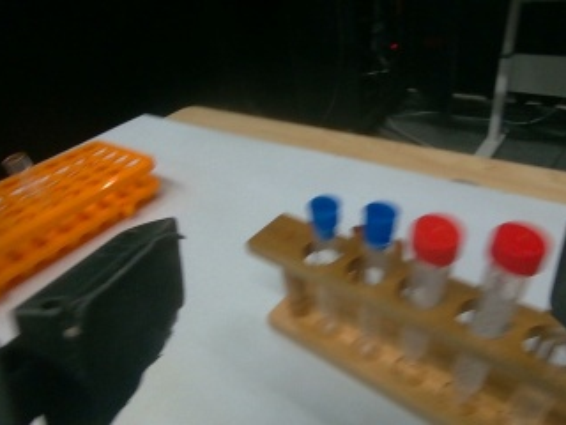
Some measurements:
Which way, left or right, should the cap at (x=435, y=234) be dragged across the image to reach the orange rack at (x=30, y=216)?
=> left
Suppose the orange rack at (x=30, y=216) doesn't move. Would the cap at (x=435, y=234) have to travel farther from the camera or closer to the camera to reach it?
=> farther
